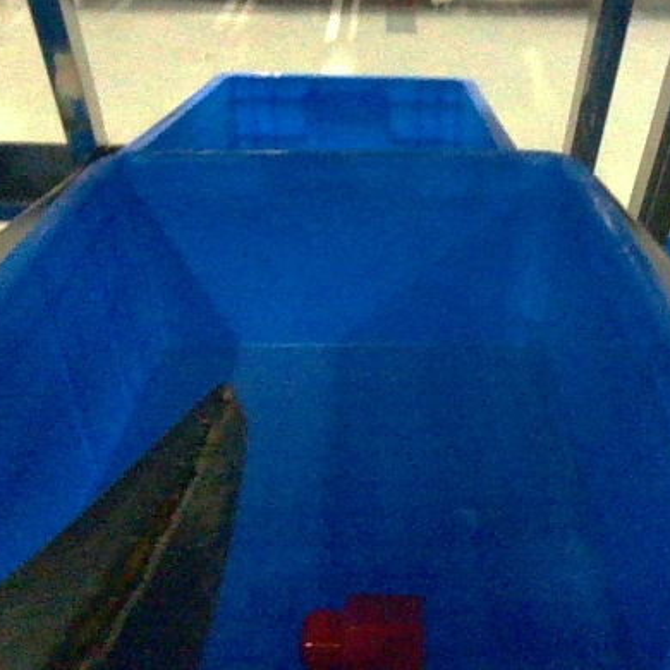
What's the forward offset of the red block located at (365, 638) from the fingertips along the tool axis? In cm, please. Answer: The approach depth from the fingertips to the red block located at (365, 638) is about 10.8 cm.
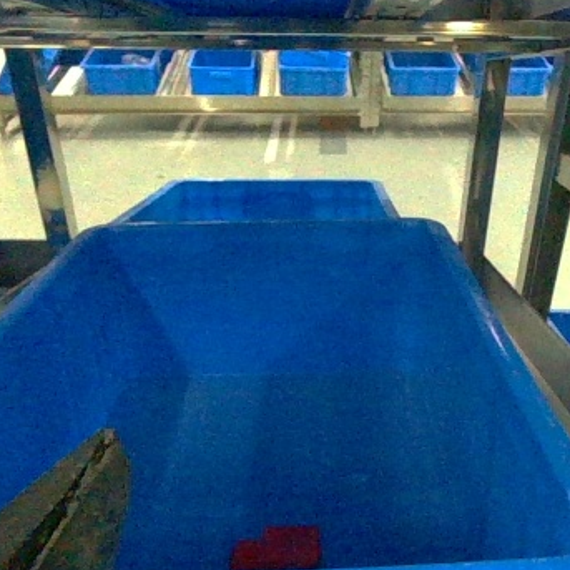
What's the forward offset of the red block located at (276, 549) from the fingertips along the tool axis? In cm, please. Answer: The approach depth from the fingertips to the red block located at (276, 549) is about 22.1 cm.
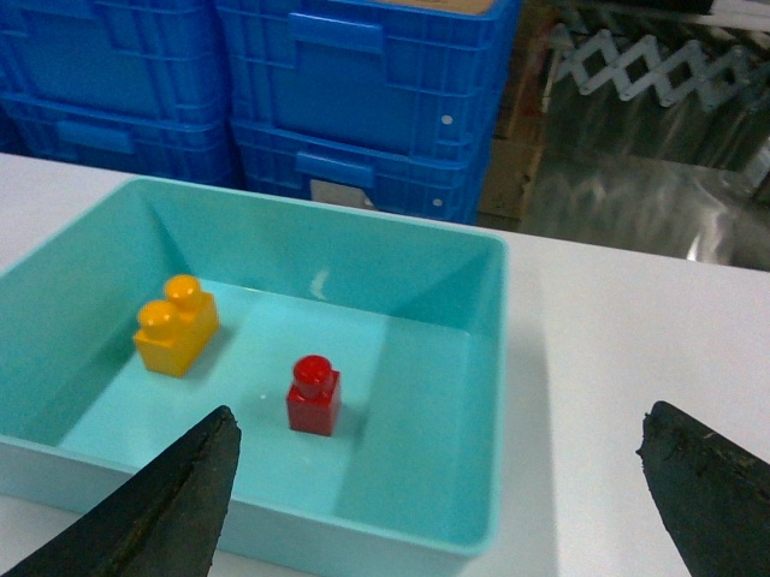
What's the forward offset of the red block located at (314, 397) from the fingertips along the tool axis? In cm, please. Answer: The approach depth from the fingertips to the red block located at (314, 397) is about 17.2 cm.
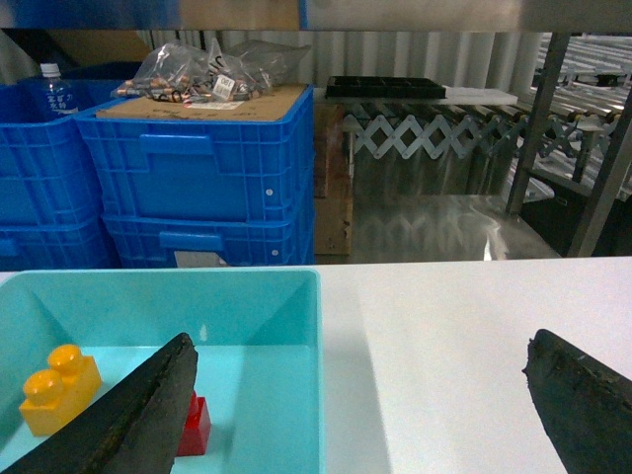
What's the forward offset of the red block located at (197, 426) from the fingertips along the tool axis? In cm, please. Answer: The approach depth from the fingertips to the red block located at (197, 426) is about 12.8 cm.
